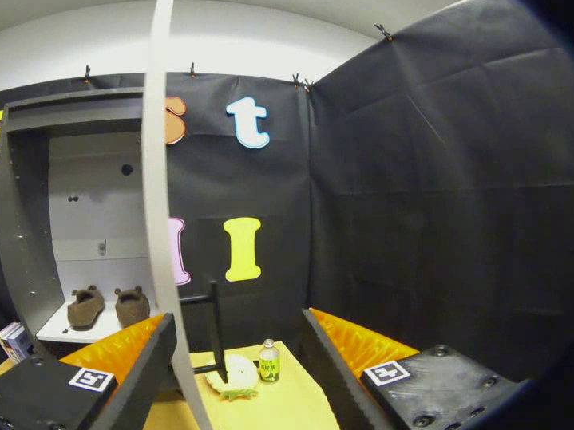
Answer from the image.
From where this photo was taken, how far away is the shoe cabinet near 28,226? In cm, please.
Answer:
40.9 centimetres.
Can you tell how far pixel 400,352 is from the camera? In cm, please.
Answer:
9.2 centimetres.
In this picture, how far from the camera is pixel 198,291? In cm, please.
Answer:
103.0 centimetres.
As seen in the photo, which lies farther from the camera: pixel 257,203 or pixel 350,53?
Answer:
Pixel 350,53.
